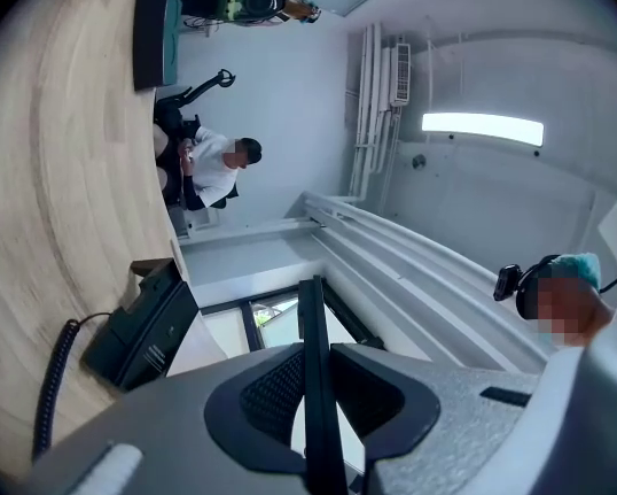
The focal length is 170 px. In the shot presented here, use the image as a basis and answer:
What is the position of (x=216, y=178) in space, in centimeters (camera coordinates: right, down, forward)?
(-64.1, -48.4, 110.8)

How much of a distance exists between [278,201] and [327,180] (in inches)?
32.55

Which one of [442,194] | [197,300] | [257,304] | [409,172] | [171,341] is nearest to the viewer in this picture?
[171,341]

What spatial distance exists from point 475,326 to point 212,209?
264.9cm

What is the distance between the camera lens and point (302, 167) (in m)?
2.35

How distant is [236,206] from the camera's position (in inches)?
86.82

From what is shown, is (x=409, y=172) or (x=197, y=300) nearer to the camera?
(x=197, y=300)

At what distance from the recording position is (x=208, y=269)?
1.57 metres

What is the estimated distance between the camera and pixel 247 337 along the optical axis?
1233 millimetres

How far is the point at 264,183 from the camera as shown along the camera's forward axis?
223.9 cm

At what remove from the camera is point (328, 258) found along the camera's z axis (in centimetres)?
179.3

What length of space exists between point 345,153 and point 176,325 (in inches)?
114.46

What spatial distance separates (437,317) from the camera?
923 millimetres

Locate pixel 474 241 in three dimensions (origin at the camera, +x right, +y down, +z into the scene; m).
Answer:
(1.858, -0.102, 1.484)

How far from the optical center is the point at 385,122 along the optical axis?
2012mm

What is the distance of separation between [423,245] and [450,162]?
1.53m

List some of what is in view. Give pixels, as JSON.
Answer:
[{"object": "long white ceiling strip light", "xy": [482, 126]}]

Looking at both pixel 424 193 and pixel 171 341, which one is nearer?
pixel 171 341
